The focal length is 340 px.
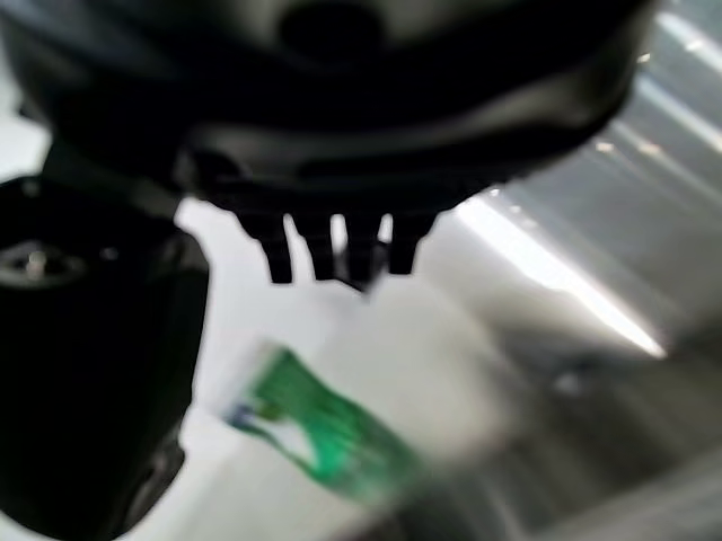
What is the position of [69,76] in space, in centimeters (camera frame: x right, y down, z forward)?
(-3.9, -2.8, 4.5)

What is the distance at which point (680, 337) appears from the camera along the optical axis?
0.219 m

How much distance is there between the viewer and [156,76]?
0.145 feet

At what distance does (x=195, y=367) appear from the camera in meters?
0.072

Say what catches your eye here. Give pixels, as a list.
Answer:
- green label (323,433)

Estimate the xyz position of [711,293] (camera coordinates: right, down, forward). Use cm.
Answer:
(22.5, 0.8, 21.6)

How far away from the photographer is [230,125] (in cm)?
4.9

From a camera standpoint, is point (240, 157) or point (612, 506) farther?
point (612, 506)

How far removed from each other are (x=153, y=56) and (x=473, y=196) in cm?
5.6

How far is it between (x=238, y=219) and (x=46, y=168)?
1.54 inches

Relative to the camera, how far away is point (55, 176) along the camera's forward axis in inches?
2.46

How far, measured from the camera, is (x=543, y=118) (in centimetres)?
5.2

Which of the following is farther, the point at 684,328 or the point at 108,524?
the point at 684,328

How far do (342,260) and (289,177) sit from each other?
6.5cm

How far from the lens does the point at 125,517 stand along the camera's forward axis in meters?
0.065

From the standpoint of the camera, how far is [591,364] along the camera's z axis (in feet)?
0.812
